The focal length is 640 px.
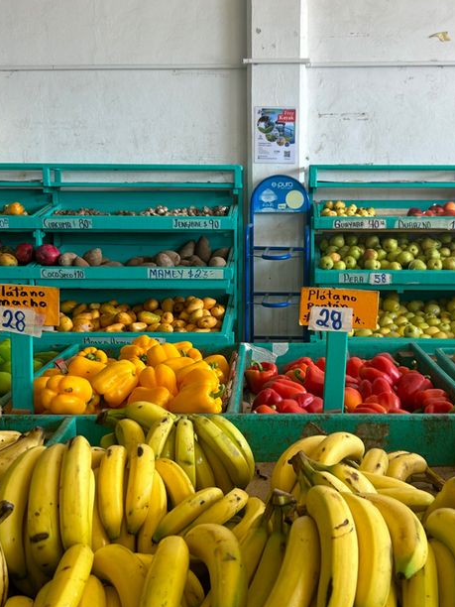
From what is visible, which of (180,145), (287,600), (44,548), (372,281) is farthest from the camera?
(180,145)

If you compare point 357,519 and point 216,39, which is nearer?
point 357,519

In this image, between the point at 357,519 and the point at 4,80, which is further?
the point at 4,80

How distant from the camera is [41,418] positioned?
2.11 m

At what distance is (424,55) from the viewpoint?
5275 mm

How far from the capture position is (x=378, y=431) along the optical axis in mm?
2078

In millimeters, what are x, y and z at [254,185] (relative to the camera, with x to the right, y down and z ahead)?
(235, -1019, 5484)

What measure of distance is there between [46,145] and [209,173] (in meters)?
1.47

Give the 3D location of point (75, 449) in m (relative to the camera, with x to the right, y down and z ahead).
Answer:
(-0.34, 0.33, 1.48)

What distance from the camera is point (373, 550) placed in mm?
1158

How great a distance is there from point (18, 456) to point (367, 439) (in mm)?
1093

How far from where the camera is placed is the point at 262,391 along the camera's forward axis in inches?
106

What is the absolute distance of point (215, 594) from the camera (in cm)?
119

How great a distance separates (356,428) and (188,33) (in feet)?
14.3

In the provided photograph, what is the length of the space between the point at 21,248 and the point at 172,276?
4.27 feet

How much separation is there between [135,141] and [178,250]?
1.05m

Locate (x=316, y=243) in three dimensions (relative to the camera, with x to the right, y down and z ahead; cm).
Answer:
(76, -51, 533)

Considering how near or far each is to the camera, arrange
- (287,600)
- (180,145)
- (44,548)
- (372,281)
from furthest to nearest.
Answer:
(180,145) → (372,281) → (44,548) → (287,600)

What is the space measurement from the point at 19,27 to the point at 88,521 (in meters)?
5.22

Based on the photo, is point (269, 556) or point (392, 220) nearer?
point (269, 556)

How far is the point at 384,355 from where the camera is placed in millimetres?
2926

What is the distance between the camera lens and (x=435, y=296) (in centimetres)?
519

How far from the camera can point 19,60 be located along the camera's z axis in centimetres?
558
